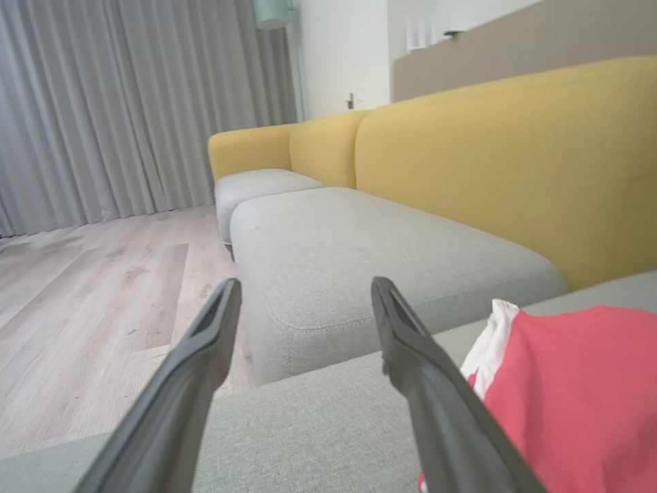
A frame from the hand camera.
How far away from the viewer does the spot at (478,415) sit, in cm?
The camera is 6.3 centimetres from the spot at (478,415).
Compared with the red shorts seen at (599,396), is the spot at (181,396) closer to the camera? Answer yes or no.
yes
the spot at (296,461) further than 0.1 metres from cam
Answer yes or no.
yes
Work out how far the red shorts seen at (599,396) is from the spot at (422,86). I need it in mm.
They're about 1539 millimetres apart.
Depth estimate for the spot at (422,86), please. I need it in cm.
It's about 151.1 centimetres away.
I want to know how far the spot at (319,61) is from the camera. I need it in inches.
About 100.9 inches from the camera.
